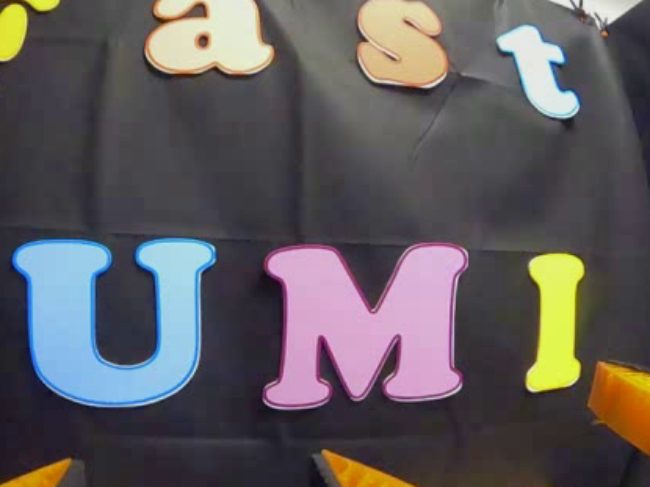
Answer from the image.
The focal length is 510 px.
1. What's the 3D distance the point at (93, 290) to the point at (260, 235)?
29 cm
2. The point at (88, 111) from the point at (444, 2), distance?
83 cm
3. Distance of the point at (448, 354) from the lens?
84 cm
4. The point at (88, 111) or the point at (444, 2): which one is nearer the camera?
the point at (88, 111)
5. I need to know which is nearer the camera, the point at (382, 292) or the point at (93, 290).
the point at (93, 290)
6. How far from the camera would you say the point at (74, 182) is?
72 cm
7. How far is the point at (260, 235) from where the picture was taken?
80 cm
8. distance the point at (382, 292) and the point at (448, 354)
18 cm
